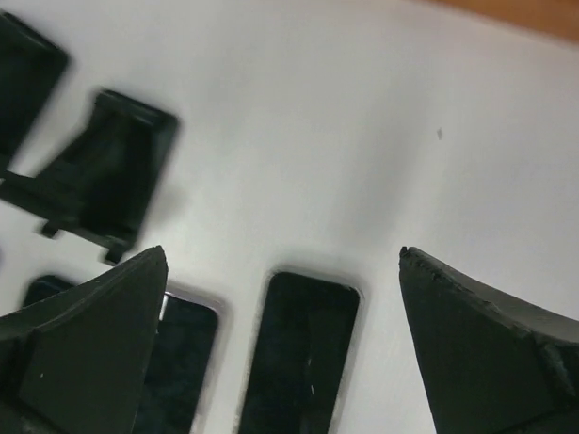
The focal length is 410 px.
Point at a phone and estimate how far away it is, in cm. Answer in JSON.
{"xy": [309, 316], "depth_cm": 30.5}
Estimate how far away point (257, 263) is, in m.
0.31
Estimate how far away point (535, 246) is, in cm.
29.2
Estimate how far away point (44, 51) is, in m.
0.30
